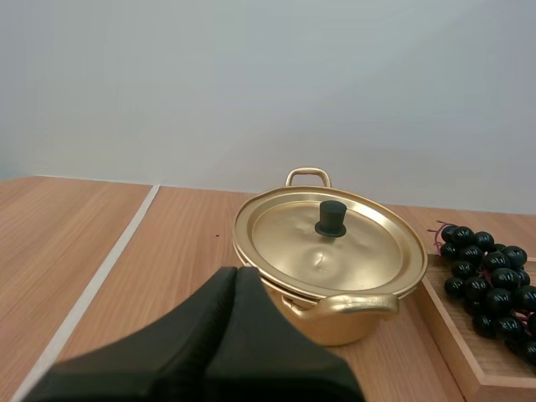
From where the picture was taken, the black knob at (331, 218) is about 0.27 metres away.
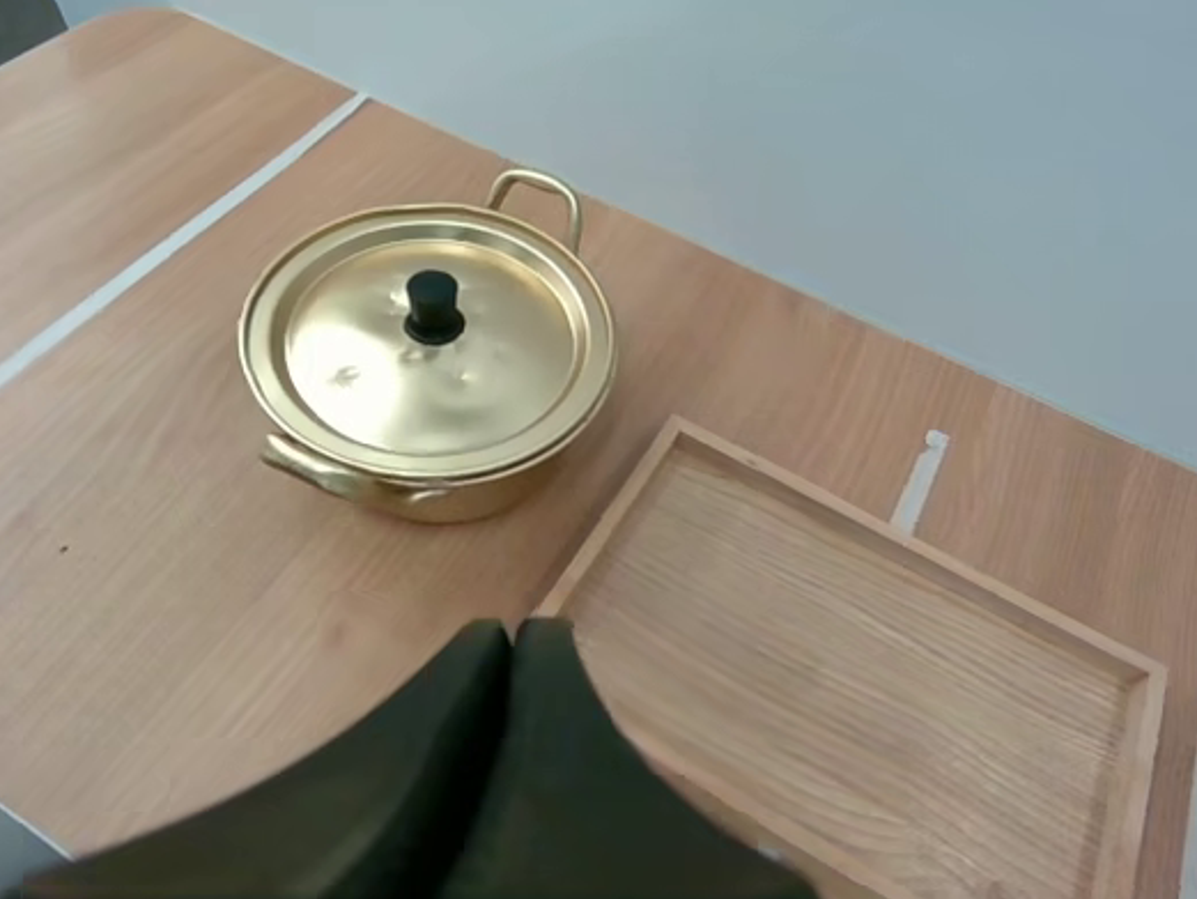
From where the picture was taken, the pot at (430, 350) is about 0.40 metres away.
